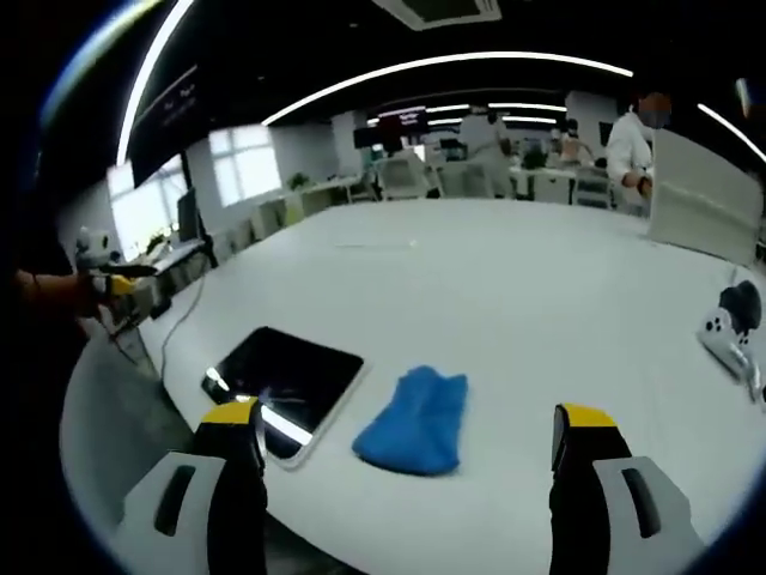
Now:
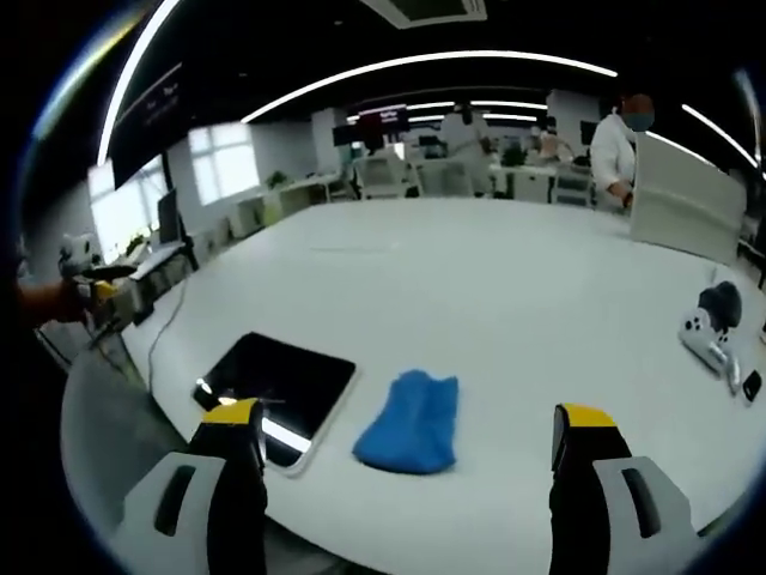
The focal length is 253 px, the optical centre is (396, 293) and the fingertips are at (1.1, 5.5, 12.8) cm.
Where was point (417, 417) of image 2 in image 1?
[421, 413]
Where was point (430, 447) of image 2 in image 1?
[433, 446]
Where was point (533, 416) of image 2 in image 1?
[540, 416]
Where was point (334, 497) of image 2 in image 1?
[330, 494]
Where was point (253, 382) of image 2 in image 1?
[262, 375]
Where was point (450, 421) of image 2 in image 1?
[456, 419]
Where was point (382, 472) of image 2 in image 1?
[383, 471]
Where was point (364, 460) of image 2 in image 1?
[365, 458]
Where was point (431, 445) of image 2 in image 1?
[434, 443]
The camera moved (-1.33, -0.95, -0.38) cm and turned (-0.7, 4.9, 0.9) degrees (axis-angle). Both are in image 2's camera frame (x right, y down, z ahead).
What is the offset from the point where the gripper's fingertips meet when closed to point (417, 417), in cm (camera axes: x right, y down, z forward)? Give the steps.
Match in image 1: (421, 413)
Lens distortion: small
Without the rotation = (421, 413) rotated by (0.7, -4.9, -0.9) degrees = (401, 408)
Disparity in x = 401 - 417 = -16 px
Pixels from centre = 401 - 396 = 5 px
Depth = (focal length * move right - pixels from centre * move ahead) / disparity = (253 * (-1.33) - 5 * (-0.38)) / (-16) = (-336.49 - (-1.9)) / (-16) = -334.59 / (-16) = 20.9 cm
Right of the camera ~ 1.8 cm
Down from the camera ~ 11.2 cm
From the fingertips = (right, down, depth) - fingertips = (1.8, 11.2, 20.9) - (1.1, 5.5, 12.8) = (0.7, 5.7, 8.1) cm
Between the fingers? no
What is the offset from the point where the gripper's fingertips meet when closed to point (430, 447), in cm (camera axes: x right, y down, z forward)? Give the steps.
Match in image 1: (433, 446)
Lens distortion: significant, but it mostly cancels in the depth
Without the rotation = (433, 446) rotated by (0.7, -4.9, -0.9) degrees = (413, 440)
Disparity in x = 413 - 430 = -17 px
Pixels from centre = 413 - 396 = 17 px
Depth = (focal length * move right - pixels from centre * move ahead) / disparity = (253 * (-1.33) - 17 * (-0.38)) / (-17) = (-336.49 - (-6.46)) / (-17) = -330.03 / (-17) = 19.4 cm
Right of the camera ~ 3.0 cm
Down from the camera ~ 13.7 cm
From the fingertips = (right, down, depth) - fingertips = (3.0, 13.7, 19.4) - (1.1, 5.5, 12.8) = (1.9, 8.2, 6.6) cm
Between the fingers? no
